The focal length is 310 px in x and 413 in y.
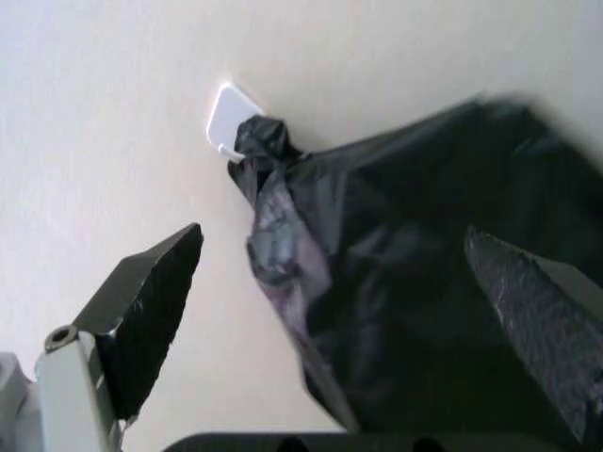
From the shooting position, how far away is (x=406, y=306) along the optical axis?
0.710ft

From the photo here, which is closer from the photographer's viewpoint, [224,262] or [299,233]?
[299,233]

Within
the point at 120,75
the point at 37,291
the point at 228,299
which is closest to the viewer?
the point at 120,75

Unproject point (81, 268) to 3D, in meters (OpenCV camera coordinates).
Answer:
(-0.301, 0.045, 0.424)

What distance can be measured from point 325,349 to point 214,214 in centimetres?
16.2

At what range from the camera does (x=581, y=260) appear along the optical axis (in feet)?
0.712

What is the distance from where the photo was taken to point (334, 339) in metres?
0.241

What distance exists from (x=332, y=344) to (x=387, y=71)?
165mm

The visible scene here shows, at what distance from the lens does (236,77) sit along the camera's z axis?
0.267m

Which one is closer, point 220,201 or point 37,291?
point 220,201

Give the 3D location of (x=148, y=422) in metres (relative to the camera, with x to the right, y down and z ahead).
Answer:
(-0.264, 0.262, 0.540)

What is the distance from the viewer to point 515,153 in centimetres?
21.6

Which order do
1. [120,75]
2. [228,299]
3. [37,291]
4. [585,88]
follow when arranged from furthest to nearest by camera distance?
1. [37,291]
2. [228,299]
3. [120,75]
4. [585,88]

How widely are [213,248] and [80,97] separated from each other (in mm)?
180

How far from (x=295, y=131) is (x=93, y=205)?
0.886ft

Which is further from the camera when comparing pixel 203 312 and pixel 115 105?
pixel 203 312

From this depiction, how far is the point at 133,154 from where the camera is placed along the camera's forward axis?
32.7 cm

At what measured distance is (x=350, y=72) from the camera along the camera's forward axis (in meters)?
0.239

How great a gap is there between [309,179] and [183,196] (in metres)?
0.165

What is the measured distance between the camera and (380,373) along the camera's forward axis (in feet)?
0.761

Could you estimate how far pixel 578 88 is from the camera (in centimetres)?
20.3

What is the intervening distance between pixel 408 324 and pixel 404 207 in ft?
0.206

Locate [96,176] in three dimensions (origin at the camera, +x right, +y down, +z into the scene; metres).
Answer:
(-0.232, -0.043, 0.352)
